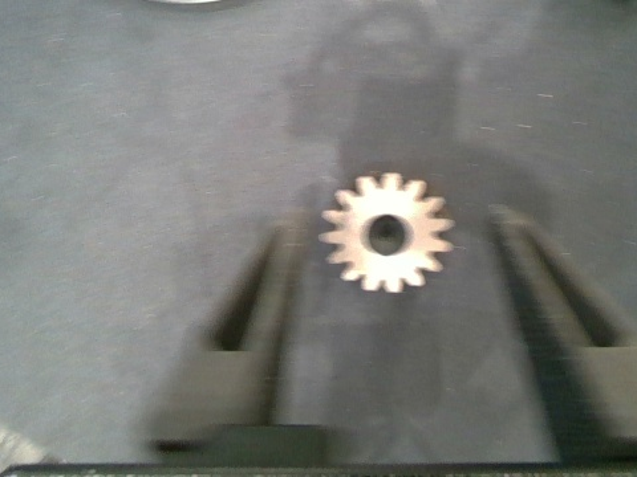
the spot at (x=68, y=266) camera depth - 7.6 inches.
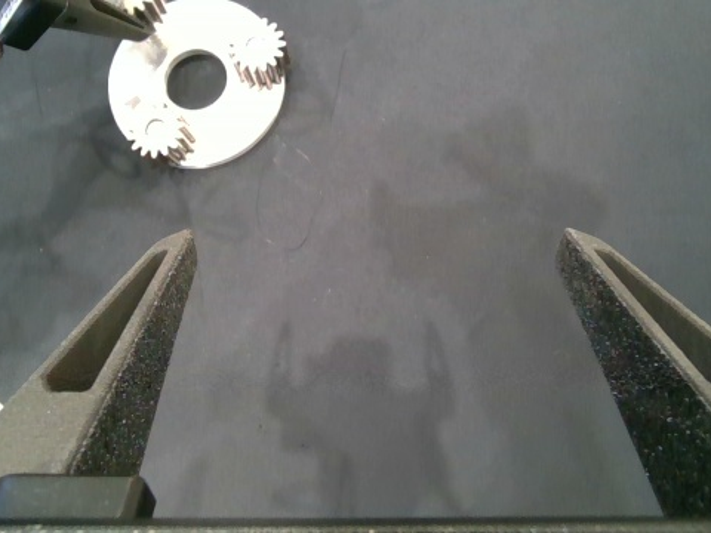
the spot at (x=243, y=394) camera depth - 13.5 inches.
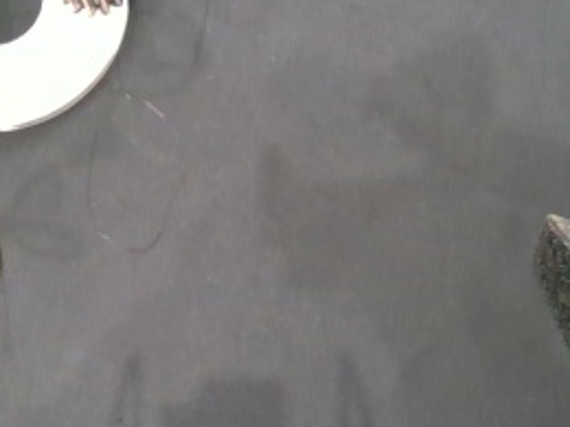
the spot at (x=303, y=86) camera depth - 14.7 inches.
